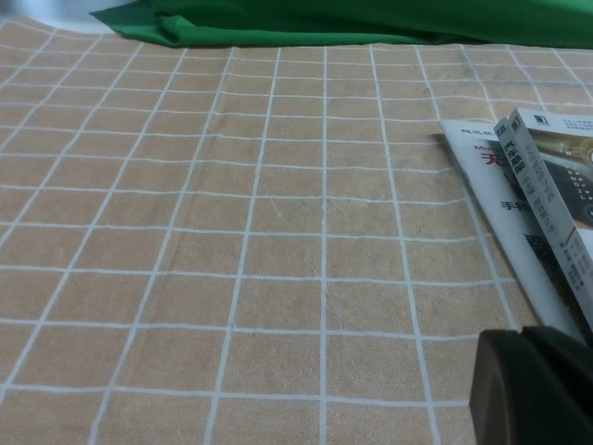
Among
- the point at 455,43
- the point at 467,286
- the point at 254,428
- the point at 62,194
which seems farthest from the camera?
the point at 455,43

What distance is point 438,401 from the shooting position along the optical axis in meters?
0.28

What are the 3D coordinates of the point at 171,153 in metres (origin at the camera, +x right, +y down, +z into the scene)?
(-0.108, -0.059, 0.484)

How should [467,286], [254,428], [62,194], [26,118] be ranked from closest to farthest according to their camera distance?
[254,428] < [467,286] < [62,194] < [26,118]

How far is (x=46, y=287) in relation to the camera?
0.36 m

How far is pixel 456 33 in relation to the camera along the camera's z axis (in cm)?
65.9

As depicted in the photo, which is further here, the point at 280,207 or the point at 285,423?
the point at 280,207

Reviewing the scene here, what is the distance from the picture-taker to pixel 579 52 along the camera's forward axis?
0.63m

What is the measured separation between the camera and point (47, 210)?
425 mm

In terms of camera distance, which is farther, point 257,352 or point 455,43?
point 455,43

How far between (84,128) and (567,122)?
1.357ft

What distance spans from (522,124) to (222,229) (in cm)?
24.1

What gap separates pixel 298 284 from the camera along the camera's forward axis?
35.6 centimetres

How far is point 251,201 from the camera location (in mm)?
430

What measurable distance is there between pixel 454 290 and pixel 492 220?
8.1 cm

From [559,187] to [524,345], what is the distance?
29.2 centimetres

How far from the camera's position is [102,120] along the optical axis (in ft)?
1.74

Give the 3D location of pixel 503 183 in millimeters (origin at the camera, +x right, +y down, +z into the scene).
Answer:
(161, -30, 433)

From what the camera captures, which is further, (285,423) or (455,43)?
(455,43)

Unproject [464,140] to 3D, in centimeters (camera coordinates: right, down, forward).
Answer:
(14.6, -7.1, 48.2)

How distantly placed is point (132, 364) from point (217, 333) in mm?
49

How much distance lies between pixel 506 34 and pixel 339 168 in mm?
330

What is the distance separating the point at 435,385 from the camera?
292 millimetres
